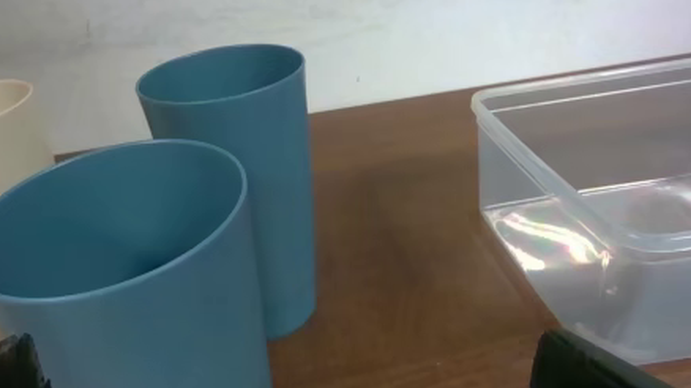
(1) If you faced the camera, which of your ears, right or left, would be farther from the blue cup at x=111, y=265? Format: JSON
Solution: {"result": "left"}
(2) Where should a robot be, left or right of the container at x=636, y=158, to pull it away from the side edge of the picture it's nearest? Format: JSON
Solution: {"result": "left"}
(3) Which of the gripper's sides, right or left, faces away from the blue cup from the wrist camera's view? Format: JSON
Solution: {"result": "right"}
